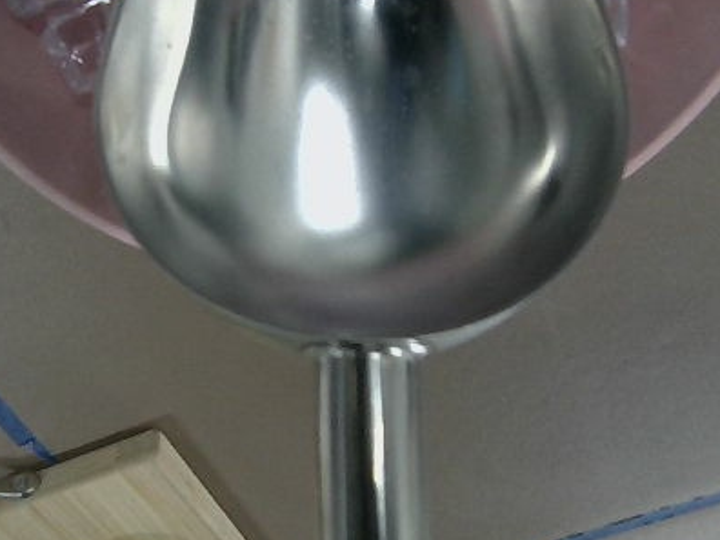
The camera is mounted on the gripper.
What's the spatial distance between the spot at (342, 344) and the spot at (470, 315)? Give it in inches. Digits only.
0.7
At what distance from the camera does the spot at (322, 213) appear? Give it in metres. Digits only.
0.114
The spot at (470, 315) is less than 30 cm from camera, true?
Yes
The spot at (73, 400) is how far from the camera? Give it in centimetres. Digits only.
36.3
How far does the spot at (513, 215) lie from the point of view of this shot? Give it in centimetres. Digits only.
11.6
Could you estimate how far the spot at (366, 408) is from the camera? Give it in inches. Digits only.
4.1
